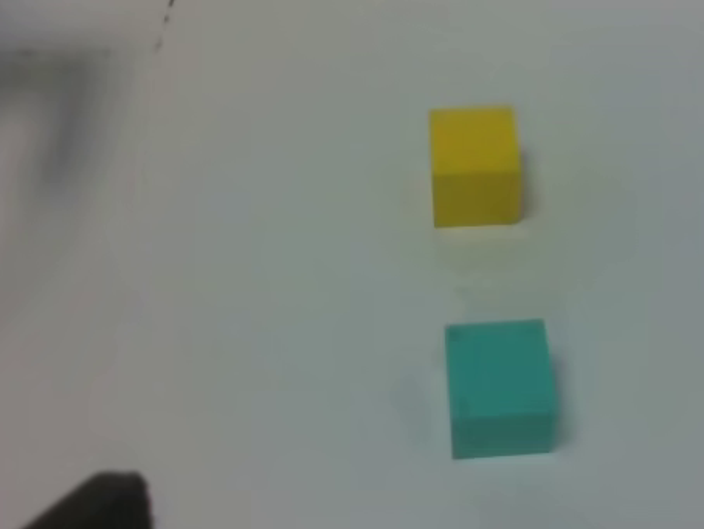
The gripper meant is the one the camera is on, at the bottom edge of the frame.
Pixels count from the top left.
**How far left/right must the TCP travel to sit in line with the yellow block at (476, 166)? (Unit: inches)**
0.7 in to the right

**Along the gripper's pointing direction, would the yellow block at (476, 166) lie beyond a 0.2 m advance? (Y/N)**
Y

